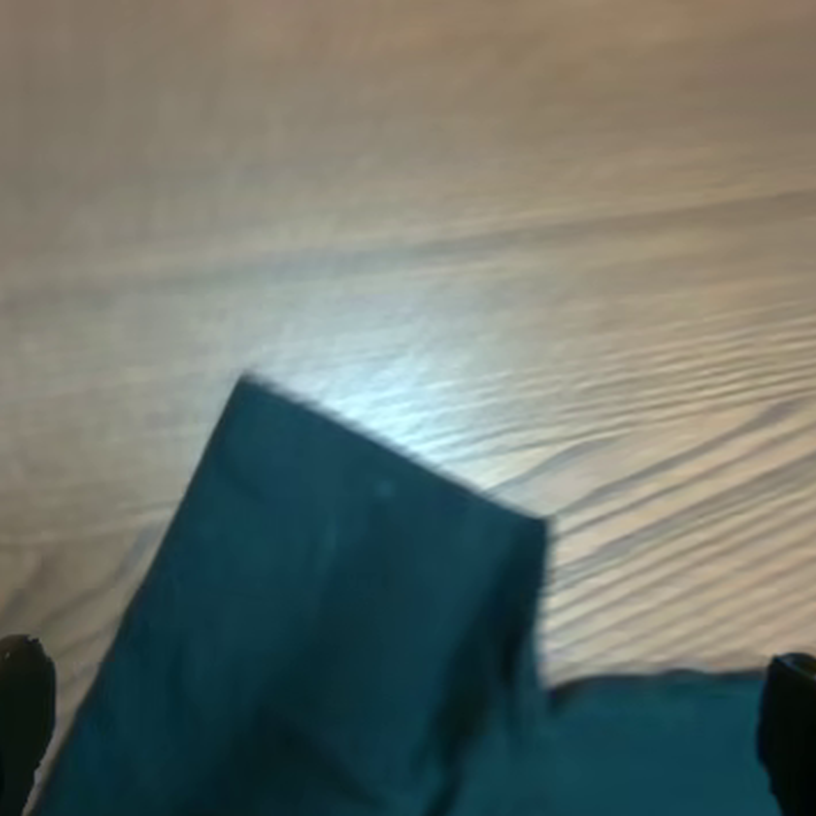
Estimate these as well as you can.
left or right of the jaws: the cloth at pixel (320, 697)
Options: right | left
left
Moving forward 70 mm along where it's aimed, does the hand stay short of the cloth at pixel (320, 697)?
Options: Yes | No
Yes
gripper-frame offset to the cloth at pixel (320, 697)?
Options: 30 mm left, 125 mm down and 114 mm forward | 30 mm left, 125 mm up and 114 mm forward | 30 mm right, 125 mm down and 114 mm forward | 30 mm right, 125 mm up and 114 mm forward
30 mm left, 125 mm down and 114 mm forward
